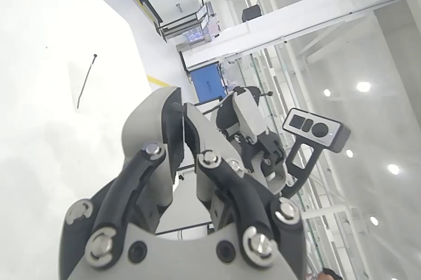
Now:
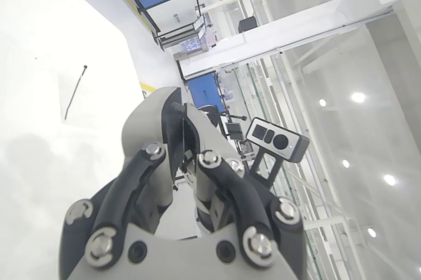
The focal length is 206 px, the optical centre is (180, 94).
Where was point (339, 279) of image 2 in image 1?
[341, 266]
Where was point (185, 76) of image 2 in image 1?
[188, 67]
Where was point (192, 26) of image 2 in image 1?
[194, 16]
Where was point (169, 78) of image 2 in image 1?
[172, 69]
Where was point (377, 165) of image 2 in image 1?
[381, 154]
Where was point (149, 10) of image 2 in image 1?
[151, 0]
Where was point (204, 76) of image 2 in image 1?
[207, 67]
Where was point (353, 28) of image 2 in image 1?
[360, 15]
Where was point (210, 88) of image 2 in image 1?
[214, 79]
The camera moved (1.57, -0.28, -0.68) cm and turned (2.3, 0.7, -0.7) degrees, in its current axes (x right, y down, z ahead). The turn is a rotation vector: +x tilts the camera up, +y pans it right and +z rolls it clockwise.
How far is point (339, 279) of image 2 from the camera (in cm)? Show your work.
Same point in image 1: (341, 266)
Lens distortion: small
Without the rotation = (341, 266) rotated by (-2.3, -0.7, 0.7) degrees = (340, 281)
Shift in y = 281 - 279 = 2 px, too small to triangulate
Estimated depth: about 394.8 cm
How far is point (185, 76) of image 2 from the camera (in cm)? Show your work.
Same point in image 1: (188, 67)
Lens distortion: small
Without the rotation = (188, 67) rotated by (-2.3, -0.7, 0.7) degrees = (186, 75)
Shift in x = 186 - 185 = 1 px, too small to triangulate
Estimated depth: about 331.0 cm
